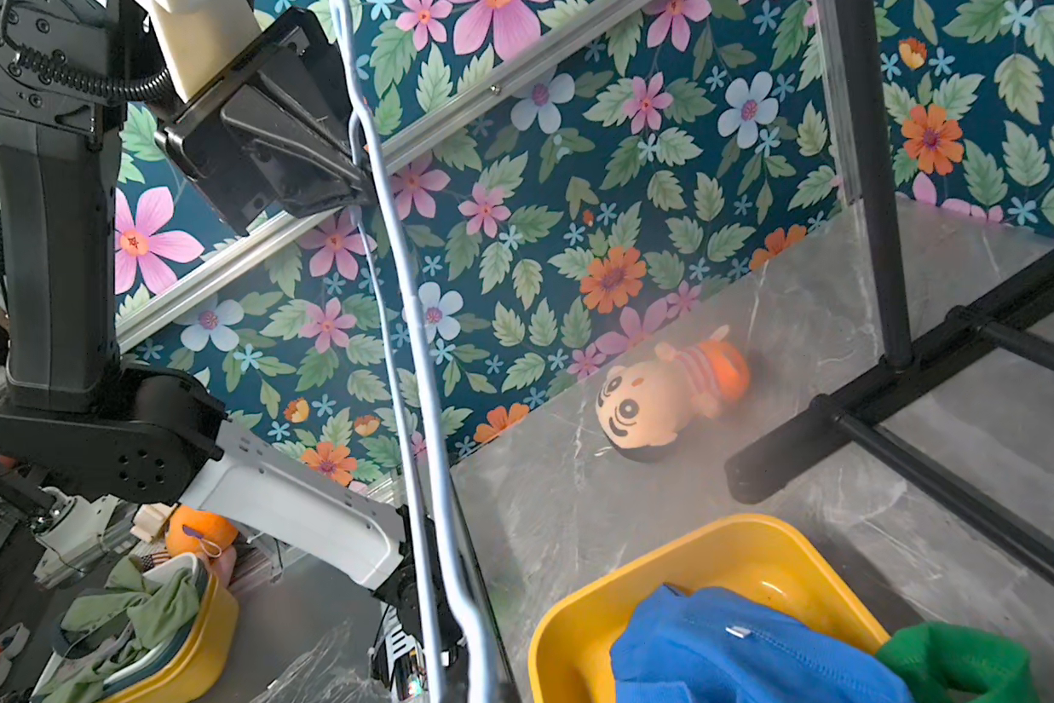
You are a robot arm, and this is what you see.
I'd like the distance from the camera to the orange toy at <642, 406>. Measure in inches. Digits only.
24.7

